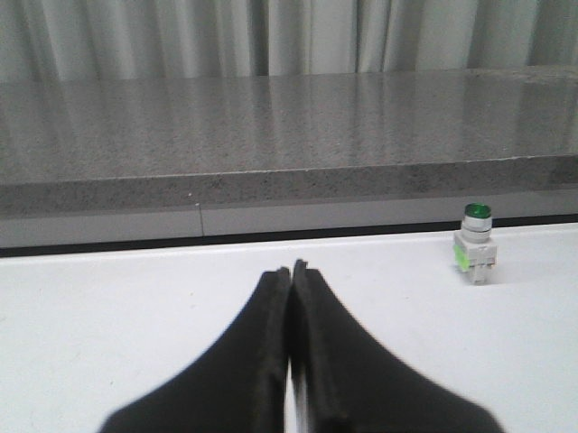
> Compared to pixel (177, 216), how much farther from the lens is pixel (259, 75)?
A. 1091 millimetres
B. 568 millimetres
B
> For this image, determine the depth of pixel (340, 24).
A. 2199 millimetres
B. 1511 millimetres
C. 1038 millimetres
C
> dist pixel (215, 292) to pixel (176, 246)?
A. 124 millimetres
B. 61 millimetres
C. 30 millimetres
A
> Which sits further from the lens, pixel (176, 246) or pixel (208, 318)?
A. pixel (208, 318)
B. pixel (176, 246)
B
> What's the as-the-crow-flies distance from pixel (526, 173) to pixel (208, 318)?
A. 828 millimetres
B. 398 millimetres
B
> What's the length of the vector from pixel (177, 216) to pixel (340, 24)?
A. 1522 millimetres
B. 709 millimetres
B
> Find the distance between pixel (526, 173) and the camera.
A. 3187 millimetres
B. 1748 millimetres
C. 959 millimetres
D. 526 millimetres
D
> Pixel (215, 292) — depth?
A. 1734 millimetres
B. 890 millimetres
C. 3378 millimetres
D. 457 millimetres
D
